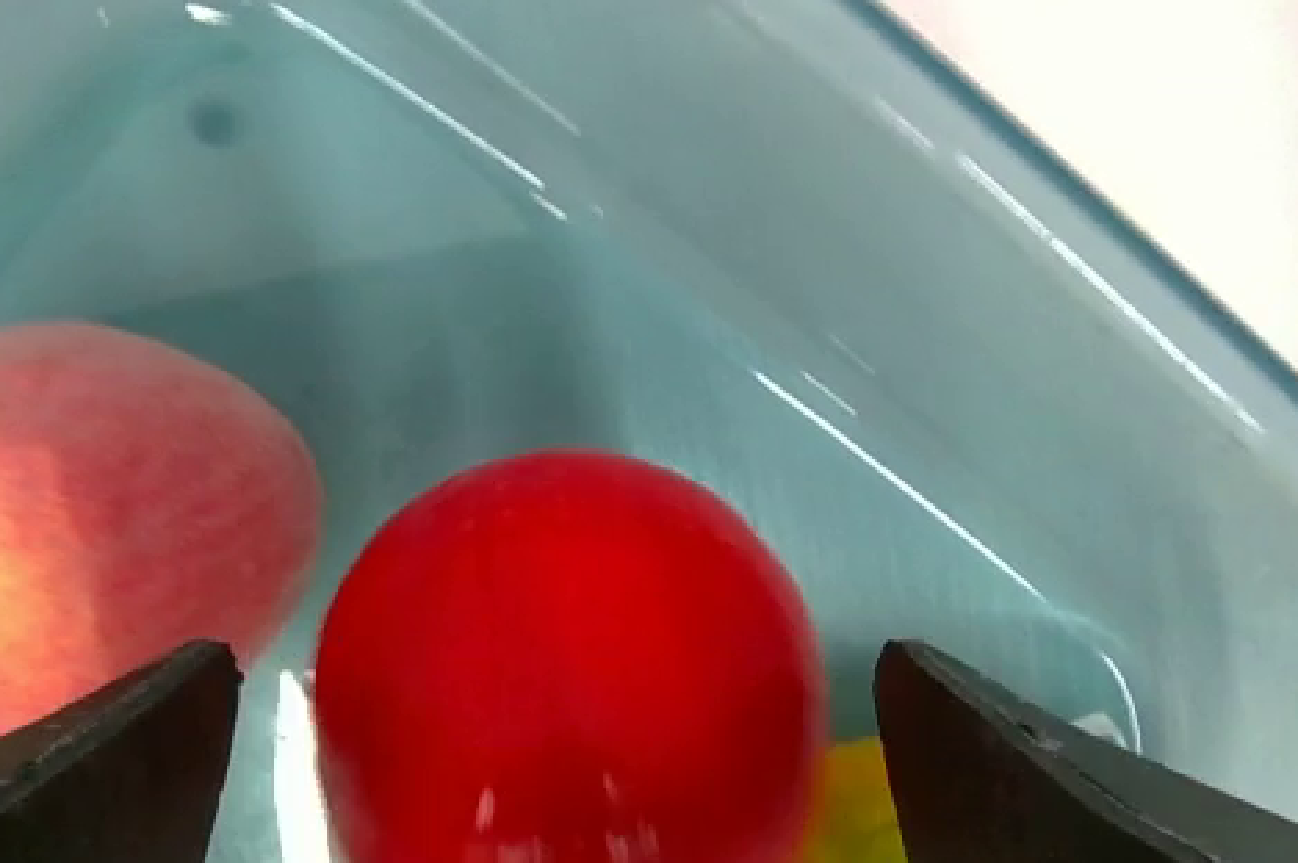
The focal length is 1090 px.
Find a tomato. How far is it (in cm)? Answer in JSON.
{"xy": [571, 684], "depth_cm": 14.5}
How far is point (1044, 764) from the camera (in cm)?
9.9
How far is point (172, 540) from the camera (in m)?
0.163
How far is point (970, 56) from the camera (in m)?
0.235
